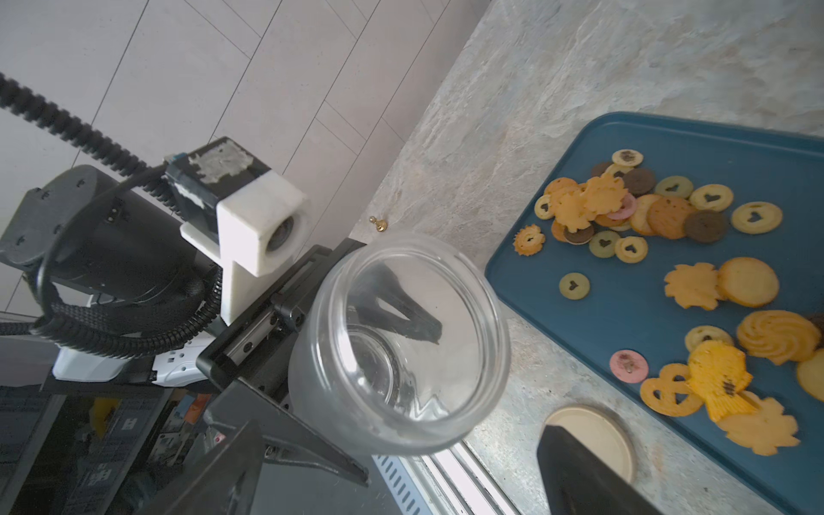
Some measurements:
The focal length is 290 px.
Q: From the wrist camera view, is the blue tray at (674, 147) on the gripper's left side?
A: no
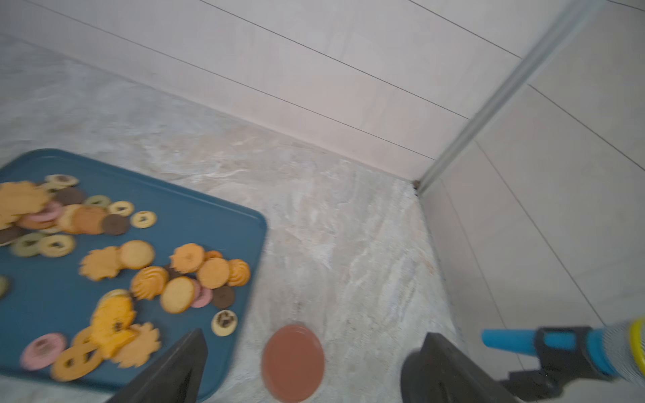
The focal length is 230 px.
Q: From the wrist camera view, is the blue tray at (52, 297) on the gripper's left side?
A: yes
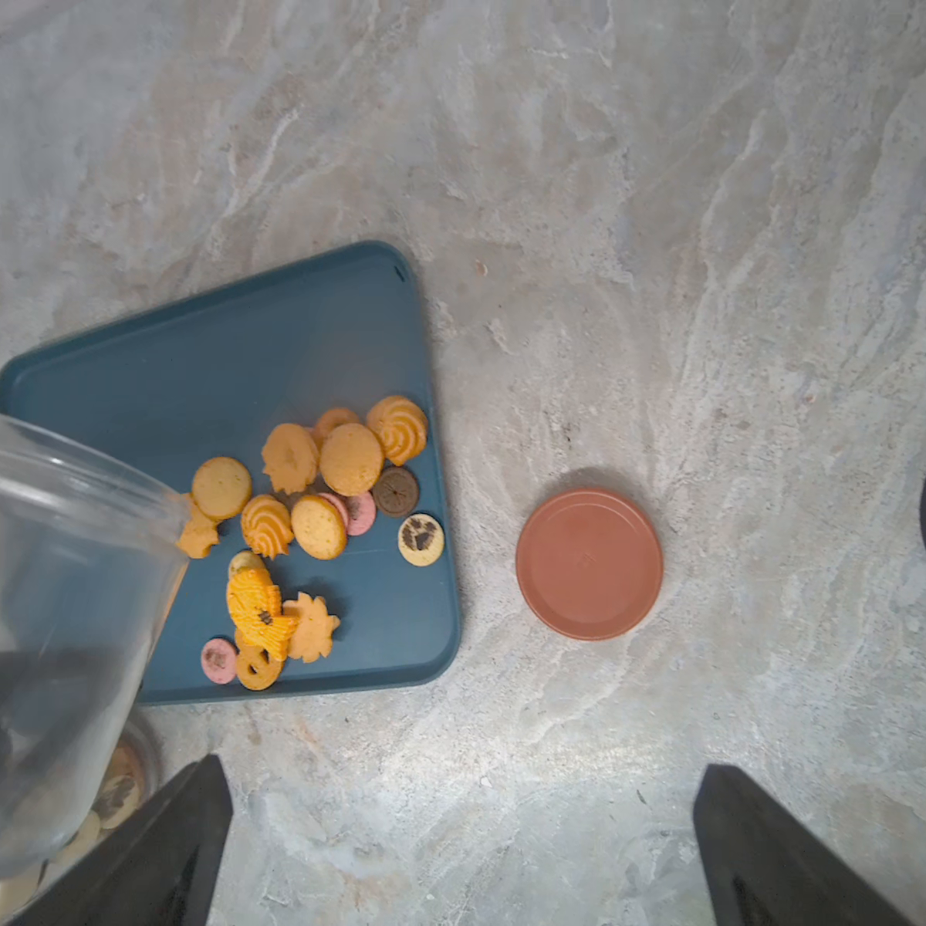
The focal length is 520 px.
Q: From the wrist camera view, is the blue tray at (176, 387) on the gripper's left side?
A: yes
